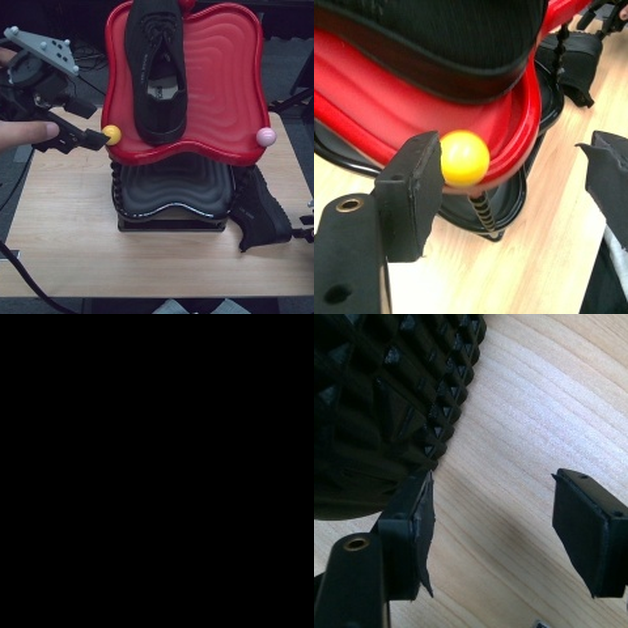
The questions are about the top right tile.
Need to know if the yellow ball at pixel (463, 158) is further from the camera than the surface at (497, 206).
[A] No
[B] Yes
[A]

In this picture, how far from the camera is the surface at (437, 72)?
[A] 51.6 centimetres
[B] 15.5 centimetres
[C] 28.3 centimetres
[B]

For the surface at (619, 258) and the surface at (412, 153), whose distance to the camera is larger?
[A] the surface at (619, 258)
[B] the surface at (412, 153)
[A]

The surface at (389, 183) is less than 4 centimetres from camera, true?
[A] Yes
[B] No
[B]

